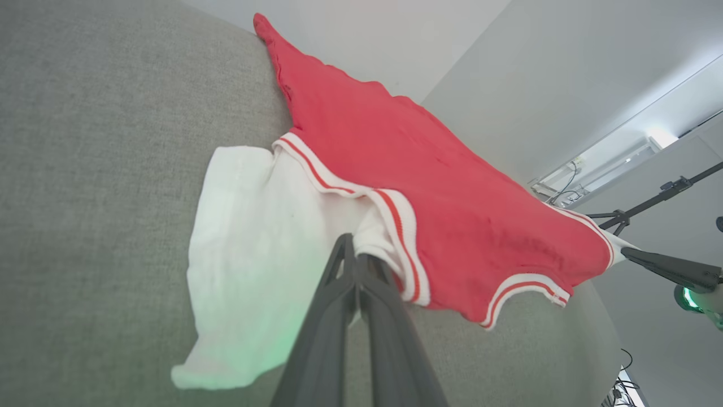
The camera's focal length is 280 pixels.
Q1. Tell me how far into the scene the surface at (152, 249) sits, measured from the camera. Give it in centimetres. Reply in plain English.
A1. I'd estimate 12.9 cm.

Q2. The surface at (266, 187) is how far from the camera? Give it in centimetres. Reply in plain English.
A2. Somewhere near 16.9 cm.

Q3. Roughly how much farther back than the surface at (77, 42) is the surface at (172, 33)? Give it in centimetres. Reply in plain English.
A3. Looks like 5.4 cm.

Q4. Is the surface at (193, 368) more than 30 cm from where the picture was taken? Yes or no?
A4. No

